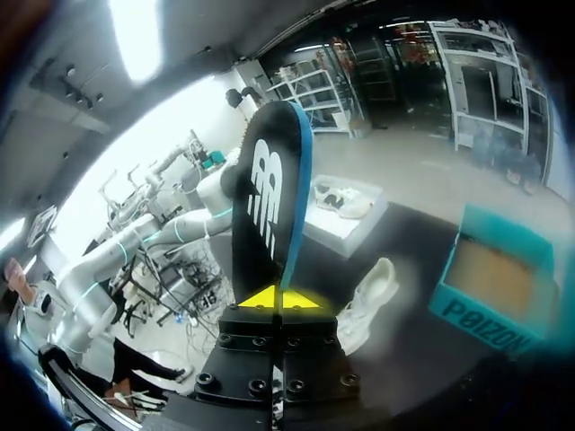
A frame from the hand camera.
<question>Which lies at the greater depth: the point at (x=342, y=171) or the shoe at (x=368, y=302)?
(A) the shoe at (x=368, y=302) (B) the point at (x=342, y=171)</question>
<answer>B</answer>
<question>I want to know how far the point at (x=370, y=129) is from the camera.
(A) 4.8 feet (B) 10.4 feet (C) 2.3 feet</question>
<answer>B</answer>
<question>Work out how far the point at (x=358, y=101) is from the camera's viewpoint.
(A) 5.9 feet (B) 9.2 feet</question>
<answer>B</answer>
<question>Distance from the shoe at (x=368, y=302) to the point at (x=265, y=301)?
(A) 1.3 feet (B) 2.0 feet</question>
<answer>A</answer>
